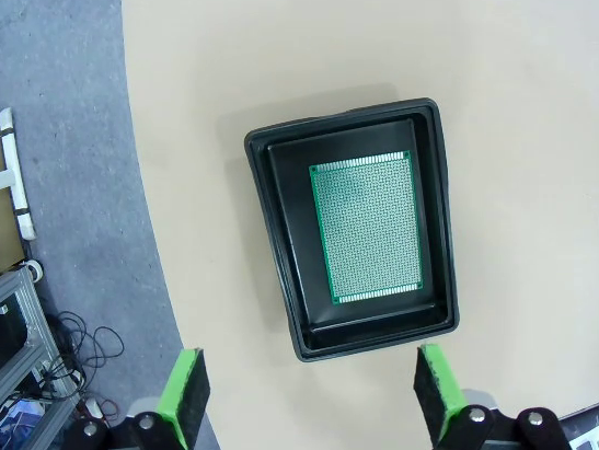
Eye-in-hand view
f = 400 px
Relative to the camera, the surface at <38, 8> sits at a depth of 996 millimeters.
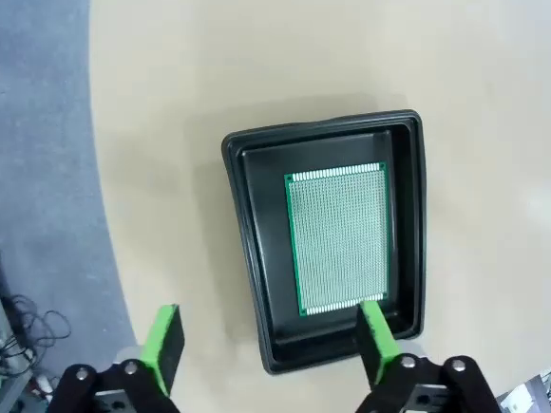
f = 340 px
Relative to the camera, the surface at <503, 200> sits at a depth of 281 millimeters.
